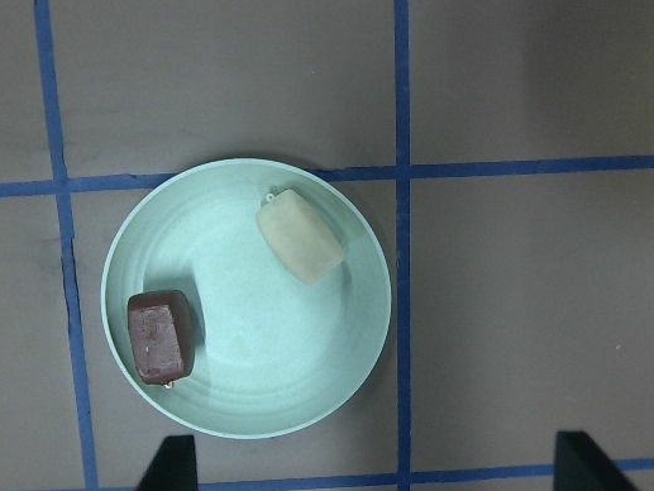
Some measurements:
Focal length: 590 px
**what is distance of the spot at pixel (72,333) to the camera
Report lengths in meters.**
approximately 0.432 meters

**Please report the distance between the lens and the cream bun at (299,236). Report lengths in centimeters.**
approximately 39.0 centimeters

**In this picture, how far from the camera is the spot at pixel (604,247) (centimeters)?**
approximately 43.6 centimeters

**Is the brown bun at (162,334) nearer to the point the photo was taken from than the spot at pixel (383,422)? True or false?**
true

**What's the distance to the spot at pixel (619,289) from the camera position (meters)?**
approximately 0.442 meters

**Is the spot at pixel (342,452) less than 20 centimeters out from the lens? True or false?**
false

